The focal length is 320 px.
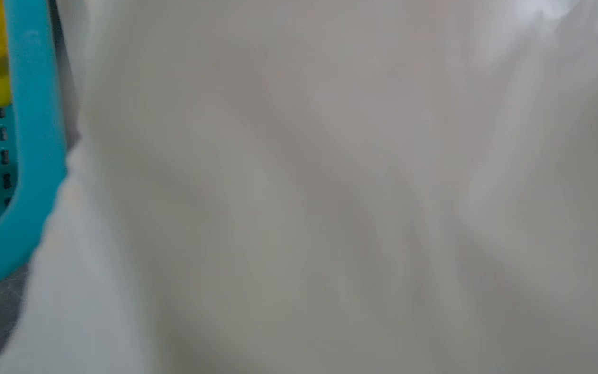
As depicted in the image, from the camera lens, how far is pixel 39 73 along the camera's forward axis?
0.422 ft

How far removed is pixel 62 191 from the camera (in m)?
0.124

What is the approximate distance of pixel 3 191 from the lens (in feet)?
0.670

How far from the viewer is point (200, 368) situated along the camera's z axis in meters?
0.124

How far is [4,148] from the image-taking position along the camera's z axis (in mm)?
213

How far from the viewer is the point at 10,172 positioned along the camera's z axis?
0.208 meters

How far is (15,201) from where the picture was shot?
0.112 meters

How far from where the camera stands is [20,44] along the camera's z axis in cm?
13.1
